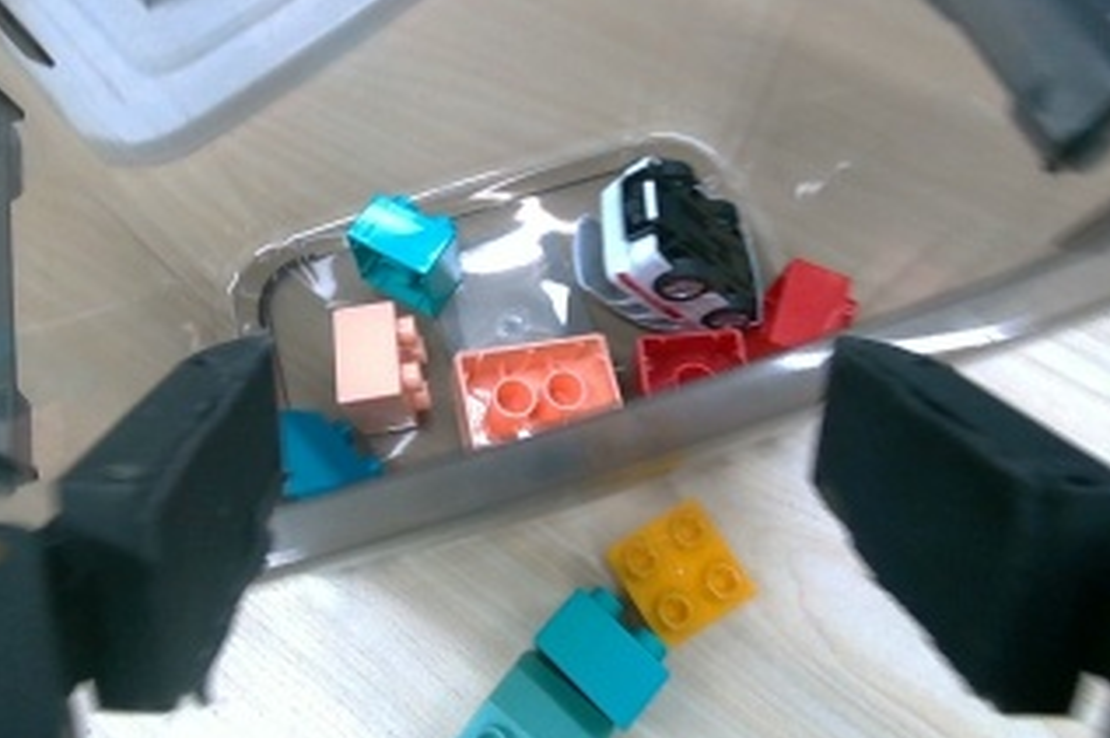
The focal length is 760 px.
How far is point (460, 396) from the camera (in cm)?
23.4
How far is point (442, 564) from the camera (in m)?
0.240
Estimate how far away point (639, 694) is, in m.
0.193
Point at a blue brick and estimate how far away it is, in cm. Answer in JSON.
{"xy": [604, 655], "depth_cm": 19.7}
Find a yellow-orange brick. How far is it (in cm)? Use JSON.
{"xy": [677, 564], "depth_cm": 21.6}
